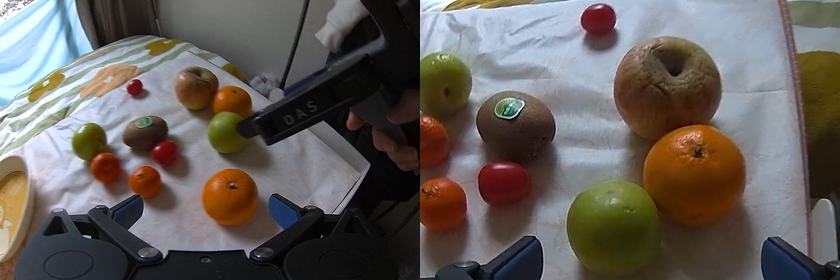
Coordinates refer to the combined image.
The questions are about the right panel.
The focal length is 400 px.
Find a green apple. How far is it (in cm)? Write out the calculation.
Pixel: (613, 227)
Edges: (608, 180), (619, 275)
Size in pixels = sqrt((619 - 608)^2 + (275 - 180)^2) = 96 px
Physical size ≈ 5.2 cm
Depth = focal length * physical size / size in pixels = 400 * 5.2 / 96 = 21.7 cm
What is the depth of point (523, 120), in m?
0.25
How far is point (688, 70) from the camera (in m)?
0.25
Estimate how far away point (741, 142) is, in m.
0.27
